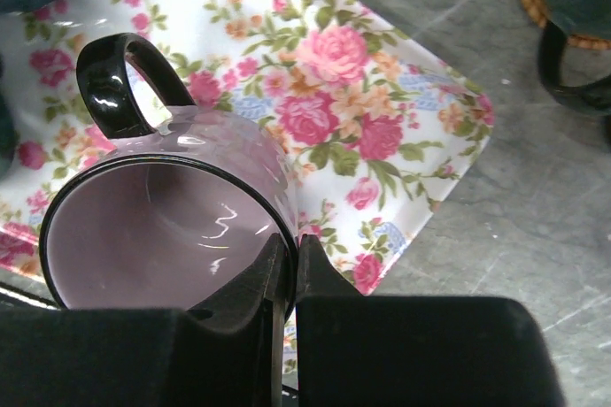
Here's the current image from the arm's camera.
Comparing the floral tray @ (x=282, y=52) with the mauve cup @ (x=162, y=220), the fingertips are nearer to the mauve cup.
